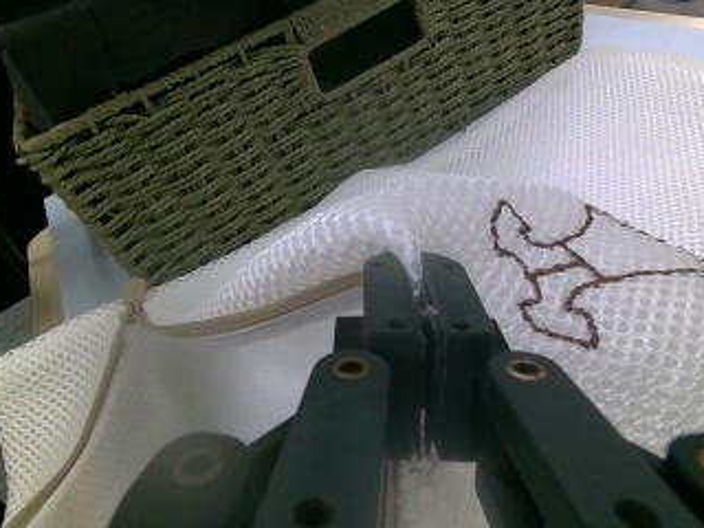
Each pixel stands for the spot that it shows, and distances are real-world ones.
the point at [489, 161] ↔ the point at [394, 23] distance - 4 inches
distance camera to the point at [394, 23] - 12 inches
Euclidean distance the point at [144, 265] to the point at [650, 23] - 16 inches
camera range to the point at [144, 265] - 11 inches
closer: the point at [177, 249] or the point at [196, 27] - The point at [196, 27]
